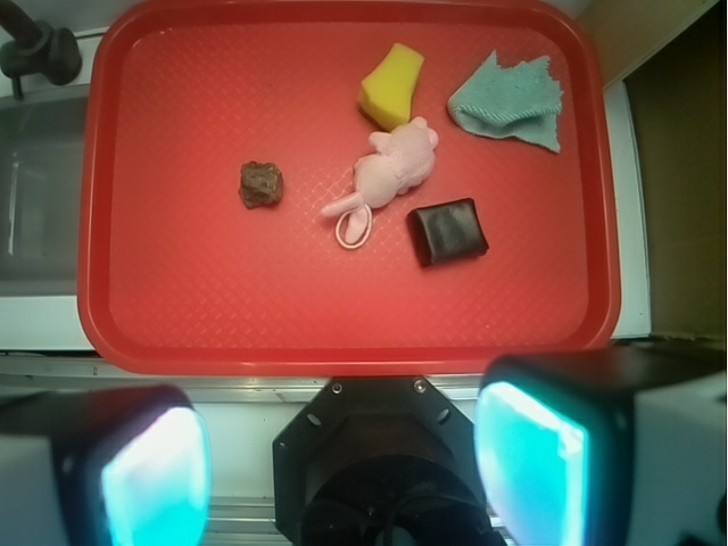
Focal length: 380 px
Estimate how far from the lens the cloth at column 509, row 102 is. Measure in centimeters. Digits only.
30.3
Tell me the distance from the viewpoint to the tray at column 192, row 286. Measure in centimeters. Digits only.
29.9
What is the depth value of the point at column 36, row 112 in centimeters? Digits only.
30.8
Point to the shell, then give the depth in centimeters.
no shell in view
